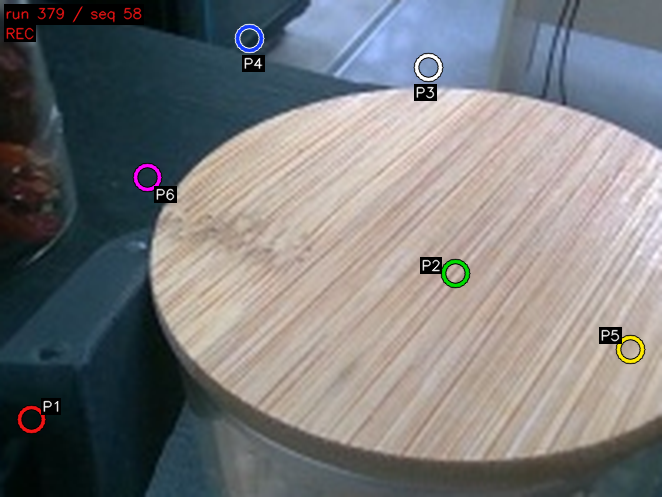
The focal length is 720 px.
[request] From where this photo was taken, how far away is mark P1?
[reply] About 0.070 m
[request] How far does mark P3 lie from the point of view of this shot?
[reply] About 1.928 m
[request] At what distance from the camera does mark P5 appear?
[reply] About 0.066 m
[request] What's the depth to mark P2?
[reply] About 0.075 m
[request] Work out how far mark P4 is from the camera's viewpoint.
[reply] About 1.847 m
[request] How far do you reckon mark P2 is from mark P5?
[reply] About 0.019 m
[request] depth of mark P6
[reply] About 0.232 m
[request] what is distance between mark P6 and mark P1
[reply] About 0.169 m
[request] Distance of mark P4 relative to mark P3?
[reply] About 0.482 m
